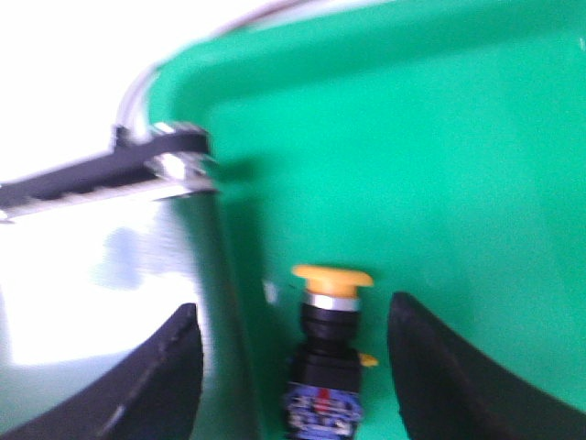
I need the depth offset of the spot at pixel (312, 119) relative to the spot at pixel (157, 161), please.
66 mm

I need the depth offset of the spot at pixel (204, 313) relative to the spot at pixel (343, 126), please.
-68 mm

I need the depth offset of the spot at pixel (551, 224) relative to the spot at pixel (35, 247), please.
55 mm

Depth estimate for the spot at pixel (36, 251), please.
178 mm

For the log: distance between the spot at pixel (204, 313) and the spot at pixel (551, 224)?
180 mm

